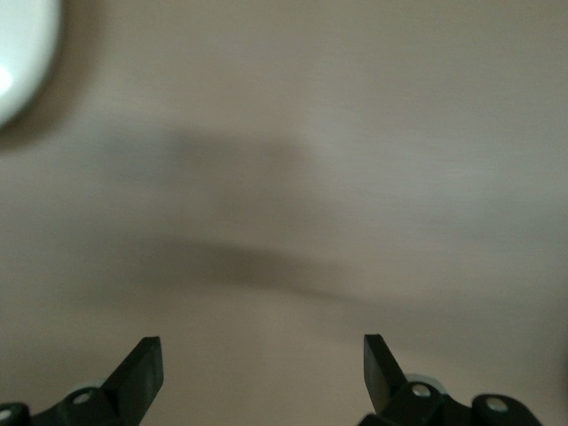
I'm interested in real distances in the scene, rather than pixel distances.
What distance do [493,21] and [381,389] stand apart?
0.237 metres

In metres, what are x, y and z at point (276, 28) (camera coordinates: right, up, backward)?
(-0.006, 0.124, -0.229)

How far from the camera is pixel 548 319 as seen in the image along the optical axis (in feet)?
0.812

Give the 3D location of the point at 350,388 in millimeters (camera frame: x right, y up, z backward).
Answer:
(49, -133, -261)

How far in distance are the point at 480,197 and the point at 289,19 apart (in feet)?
0.585

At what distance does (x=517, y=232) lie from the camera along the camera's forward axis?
24.0 cm

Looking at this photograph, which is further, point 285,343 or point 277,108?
point 285,343

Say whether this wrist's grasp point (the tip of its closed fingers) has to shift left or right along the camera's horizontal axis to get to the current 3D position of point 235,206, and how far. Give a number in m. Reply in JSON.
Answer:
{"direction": "left", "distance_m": 0.025}

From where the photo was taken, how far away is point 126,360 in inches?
4.95

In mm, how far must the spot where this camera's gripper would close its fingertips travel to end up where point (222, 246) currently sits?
100

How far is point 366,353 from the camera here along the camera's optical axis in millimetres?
141

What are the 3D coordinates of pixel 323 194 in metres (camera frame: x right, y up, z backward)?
(0.026, 0.014, -0.242)

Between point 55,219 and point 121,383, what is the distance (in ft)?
0.622

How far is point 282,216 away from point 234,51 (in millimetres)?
117

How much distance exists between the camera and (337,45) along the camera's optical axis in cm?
22.9

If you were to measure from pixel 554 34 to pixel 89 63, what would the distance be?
0.312 metres

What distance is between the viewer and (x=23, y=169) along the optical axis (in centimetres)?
24.9

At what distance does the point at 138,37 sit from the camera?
0.233 metres

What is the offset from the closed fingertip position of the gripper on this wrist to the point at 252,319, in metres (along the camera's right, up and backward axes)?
(-0.014, -0.019, -0.093)

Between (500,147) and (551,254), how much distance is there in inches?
3.36

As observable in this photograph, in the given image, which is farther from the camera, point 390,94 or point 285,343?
point 285,343

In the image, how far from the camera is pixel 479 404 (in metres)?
0.096

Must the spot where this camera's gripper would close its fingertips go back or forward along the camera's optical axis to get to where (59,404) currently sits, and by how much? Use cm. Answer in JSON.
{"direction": "back", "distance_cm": 6.2}

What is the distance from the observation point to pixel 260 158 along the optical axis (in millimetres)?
241
